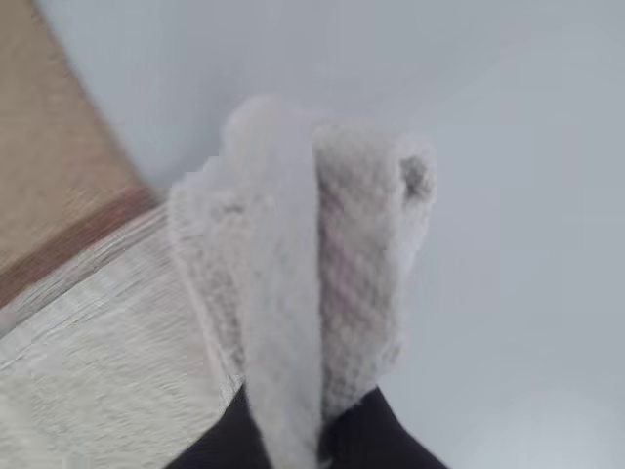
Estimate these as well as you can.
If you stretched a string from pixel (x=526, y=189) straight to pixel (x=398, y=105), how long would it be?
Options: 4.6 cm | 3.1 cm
4.6 cm

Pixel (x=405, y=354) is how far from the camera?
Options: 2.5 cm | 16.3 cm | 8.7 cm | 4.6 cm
16.3 cm

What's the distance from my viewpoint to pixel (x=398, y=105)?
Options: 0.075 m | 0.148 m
0.148 m

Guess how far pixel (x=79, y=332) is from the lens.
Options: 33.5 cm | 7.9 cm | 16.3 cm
16.3 cm

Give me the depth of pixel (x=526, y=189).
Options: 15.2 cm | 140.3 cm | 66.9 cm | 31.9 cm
15.2 cm

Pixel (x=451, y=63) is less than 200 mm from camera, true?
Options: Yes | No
Yes

